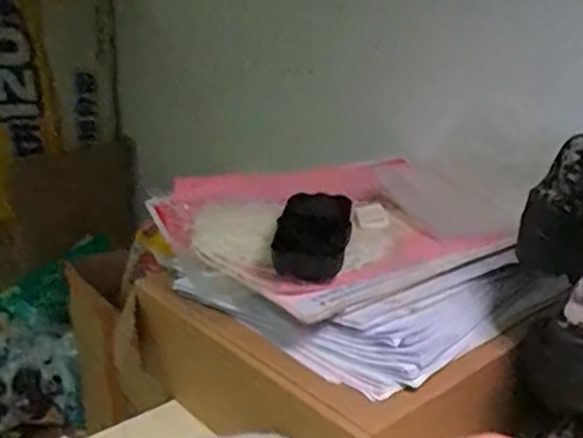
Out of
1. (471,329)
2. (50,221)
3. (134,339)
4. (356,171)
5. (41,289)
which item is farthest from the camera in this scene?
(50,221)

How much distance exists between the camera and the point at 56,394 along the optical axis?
101.3 cm

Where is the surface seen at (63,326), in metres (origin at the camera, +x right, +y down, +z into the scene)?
(-0.331, 0.157, 0.983)

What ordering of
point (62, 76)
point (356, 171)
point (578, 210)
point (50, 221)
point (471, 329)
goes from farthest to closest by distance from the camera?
point (50, 221), point (62, 76), point (356, 171), point (471, 329), point (578, 210)

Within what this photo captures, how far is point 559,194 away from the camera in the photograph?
0.38 m

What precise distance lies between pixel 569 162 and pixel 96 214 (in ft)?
3.90

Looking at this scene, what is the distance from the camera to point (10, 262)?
1.32m

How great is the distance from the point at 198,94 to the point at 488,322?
0.96m

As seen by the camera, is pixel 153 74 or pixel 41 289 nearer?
pixel 41 289

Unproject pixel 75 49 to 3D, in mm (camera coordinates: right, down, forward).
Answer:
(-340, -266, 1073)

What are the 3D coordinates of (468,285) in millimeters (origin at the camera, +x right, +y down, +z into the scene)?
(131, 50, 492)

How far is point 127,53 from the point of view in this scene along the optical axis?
113.0cm

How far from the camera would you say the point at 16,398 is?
39.84 inches

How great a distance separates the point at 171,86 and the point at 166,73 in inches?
2.18

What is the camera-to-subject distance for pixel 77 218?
1.39 metres

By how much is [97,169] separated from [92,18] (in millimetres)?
407

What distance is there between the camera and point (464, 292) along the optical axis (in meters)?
0.49

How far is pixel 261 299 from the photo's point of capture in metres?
0.46

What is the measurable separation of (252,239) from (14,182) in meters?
0.91

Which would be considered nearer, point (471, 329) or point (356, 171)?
point (471, 329)

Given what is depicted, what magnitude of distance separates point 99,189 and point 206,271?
966mm

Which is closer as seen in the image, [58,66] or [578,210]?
[578,210]

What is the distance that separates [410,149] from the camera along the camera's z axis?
27.78 inches
